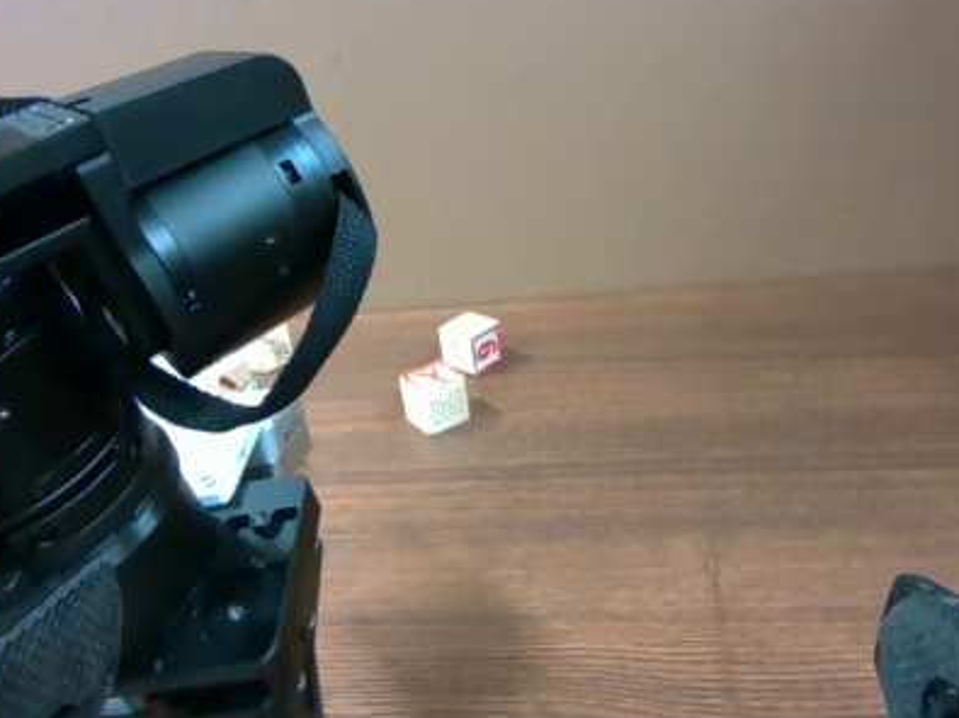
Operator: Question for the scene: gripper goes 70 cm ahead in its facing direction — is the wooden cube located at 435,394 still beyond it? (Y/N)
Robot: N
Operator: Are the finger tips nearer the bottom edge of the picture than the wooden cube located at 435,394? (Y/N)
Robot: Y.
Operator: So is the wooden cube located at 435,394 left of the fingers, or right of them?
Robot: Aligning the TCP with the wooden cube located at 435,394 requires a shift to the left.
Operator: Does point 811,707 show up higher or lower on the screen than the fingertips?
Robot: Point 811,707 is lower in the photo.
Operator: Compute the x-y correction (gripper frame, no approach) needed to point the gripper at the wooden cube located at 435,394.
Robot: In the gripper's frame, pointing the fingers straight at the wooden cube located at 435,394 calls for a shift of 4.0 cm left and 16.0 cm down.
